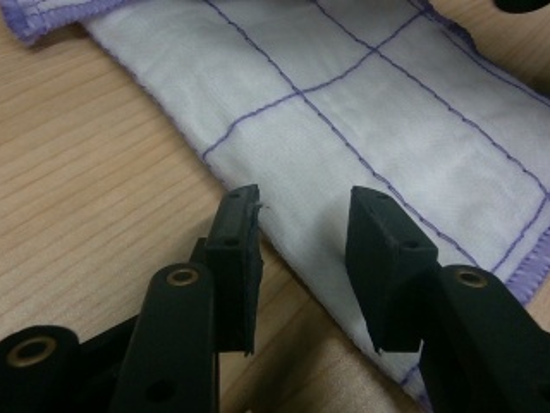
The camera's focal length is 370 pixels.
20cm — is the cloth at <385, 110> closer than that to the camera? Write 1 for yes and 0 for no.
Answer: 1
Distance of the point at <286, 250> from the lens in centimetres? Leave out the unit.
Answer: 10.8
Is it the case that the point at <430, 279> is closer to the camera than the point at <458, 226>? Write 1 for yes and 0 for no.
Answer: 1
